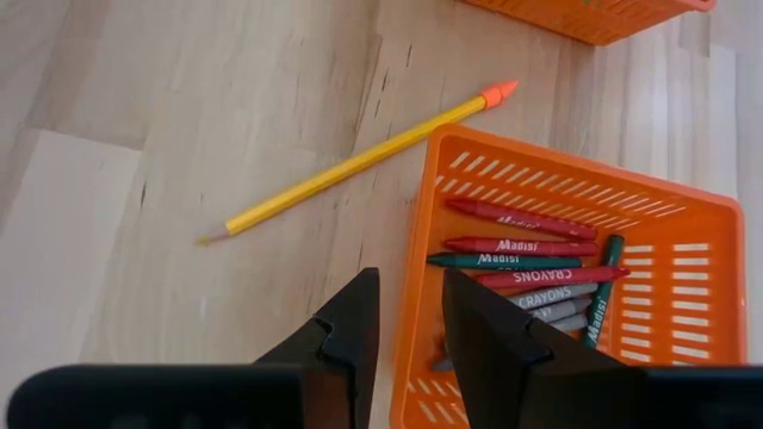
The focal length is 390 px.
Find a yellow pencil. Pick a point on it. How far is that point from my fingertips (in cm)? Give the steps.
Where the fingertips would meet: at (416, 284), depth: about 10.9 cm
Yellow pencil: at (491, 97), depth: about 21.0 cm
Ahead = object depth - fingertip depth = 21.0 - 10.9 = 10.1 cm
Right of the fingertips: about 5.1 cm
Down from the fingertips: about -8.4 cm
Straight-line distance = sqrt(ahead^2 + right^2 + down^2) = sqrt(10.1^2 + 5.1^2 + (-8.4)^2) = 14.1 cm
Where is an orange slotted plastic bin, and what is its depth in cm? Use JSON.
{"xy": [674, 325], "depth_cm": 18.8}
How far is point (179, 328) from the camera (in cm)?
16.5
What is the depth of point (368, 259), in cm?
18.9
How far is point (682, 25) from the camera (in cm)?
26.6
